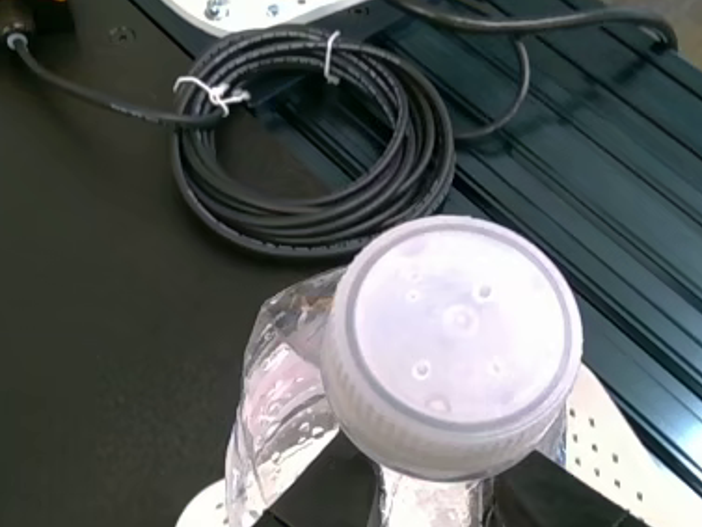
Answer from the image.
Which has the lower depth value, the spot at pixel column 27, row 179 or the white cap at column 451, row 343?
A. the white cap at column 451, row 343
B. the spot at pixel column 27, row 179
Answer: A
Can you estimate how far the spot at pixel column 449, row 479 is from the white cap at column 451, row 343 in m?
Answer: 0.015m.
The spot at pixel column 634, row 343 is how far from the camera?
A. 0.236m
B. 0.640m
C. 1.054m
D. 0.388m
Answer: D
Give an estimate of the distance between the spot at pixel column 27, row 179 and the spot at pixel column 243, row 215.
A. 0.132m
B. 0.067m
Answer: A
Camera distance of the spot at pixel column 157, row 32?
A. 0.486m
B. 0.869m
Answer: A
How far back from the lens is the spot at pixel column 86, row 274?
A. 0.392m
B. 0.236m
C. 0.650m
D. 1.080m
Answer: A
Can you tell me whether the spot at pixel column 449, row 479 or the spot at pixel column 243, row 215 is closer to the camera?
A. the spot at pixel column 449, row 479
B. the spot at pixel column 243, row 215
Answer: A
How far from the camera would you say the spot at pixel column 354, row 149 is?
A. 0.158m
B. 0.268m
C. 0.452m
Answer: C
